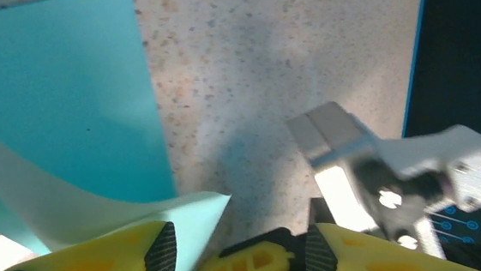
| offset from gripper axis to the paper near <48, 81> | Left by 5.4 cm / up by 3.9 cm. |
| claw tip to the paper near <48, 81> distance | 6.9 cm. |
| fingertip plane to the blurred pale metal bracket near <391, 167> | 2.1 cm. |
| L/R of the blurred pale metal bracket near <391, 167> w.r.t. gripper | Right. |
